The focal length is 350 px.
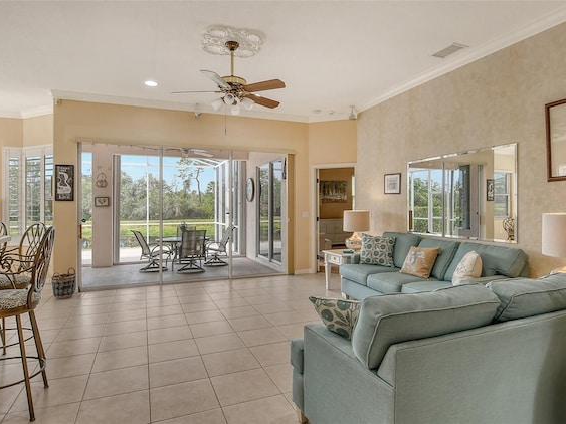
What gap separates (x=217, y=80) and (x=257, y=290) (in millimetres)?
3331

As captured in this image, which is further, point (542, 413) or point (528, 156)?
point (528, 156)

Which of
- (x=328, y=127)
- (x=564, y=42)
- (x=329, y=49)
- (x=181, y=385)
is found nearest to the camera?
(x=181, y=385)

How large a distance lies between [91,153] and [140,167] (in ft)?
3.48

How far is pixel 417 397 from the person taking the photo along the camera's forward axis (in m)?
1.40

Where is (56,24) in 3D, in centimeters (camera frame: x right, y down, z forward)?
(-221, -183, 342)

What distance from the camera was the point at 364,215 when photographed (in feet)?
18.6

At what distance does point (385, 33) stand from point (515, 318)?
10.0 ft

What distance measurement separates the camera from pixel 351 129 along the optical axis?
6.65 meters

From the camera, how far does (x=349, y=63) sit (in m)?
4.47

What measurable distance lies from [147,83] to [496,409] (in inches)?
208

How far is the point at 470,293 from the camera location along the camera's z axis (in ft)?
5.51

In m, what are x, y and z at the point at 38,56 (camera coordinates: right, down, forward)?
(-2.89, -1.83, 4.14)

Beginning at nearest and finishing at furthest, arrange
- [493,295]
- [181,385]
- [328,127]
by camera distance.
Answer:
[493,295] < [181,385] < [328,127]

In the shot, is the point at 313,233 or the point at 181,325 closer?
the point at 181,325

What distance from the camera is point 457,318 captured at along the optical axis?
5.12ft

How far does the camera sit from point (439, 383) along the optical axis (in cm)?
145

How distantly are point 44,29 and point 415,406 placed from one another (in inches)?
175

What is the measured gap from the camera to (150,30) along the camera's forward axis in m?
3.56

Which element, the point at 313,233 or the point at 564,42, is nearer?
the point at 564,42

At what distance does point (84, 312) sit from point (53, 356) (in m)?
1.38

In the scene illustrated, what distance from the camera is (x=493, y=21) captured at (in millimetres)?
3461

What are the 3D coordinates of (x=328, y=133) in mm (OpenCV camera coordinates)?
(861, -1509, 6803)
